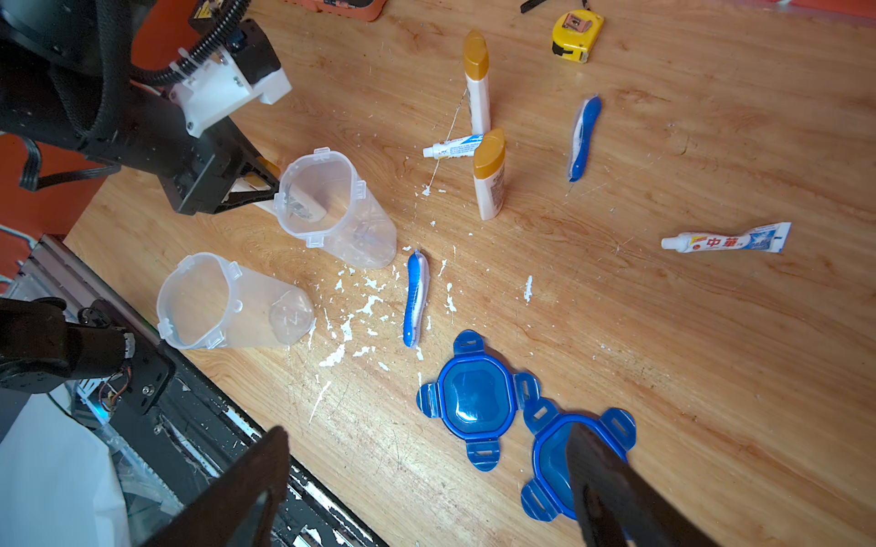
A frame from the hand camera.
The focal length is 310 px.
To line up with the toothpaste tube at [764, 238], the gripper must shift right.
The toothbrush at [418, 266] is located 28 centimeters from the end effector's fingertips.
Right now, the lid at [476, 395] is 25 centimeters from the gripper tips.
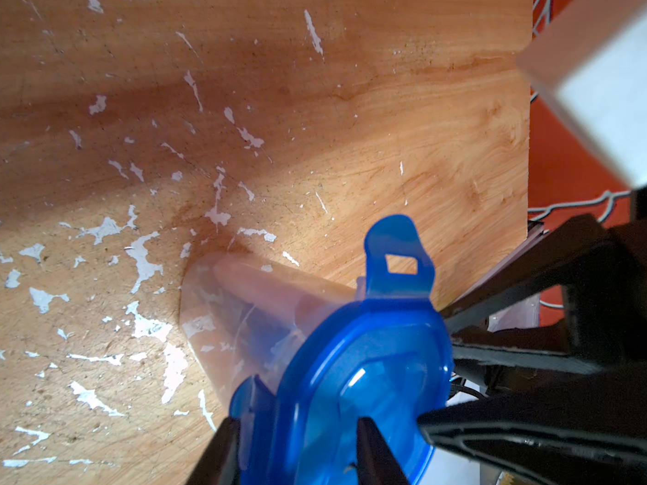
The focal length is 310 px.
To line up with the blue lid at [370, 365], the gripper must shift right.
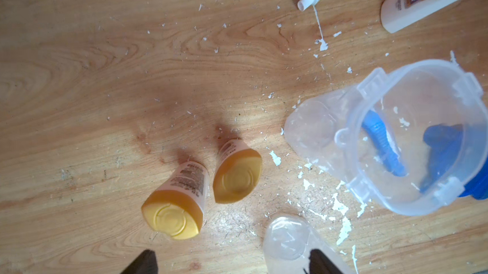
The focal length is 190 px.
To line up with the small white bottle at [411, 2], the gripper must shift right.
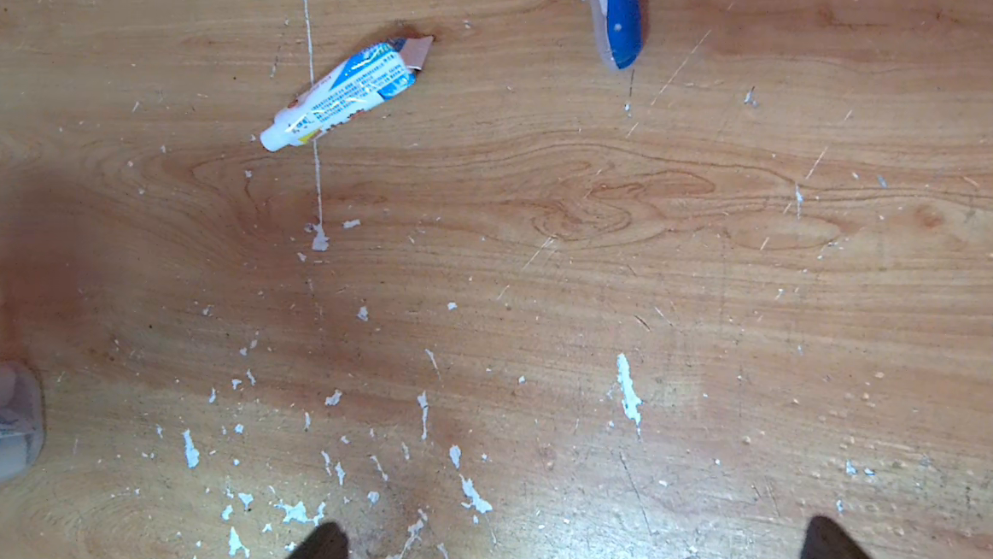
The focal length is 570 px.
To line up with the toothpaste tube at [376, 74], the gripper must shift left.
